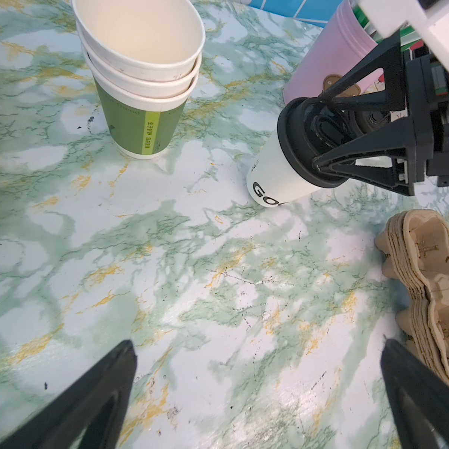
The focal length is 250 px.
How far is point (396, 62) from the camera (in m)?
0.20
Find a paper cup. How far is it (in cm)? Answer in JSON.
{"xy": [145, 34], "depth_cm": 22.8}
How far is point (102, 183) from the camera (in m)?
0.27
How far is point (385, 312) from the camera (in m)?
0.37
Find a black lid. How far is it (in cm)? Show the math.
Location: (312, 125)
Opposite edges: (307, 181), (321, 101)
Size in pixels = sqrt((321 - 307)^2 + (181 - 101)^2) = 81 px
Actual size: about 7.7 cm
Distance = focal length * actual size / size in pixels = 250 * 7.7 / 81 = 23.8 cm
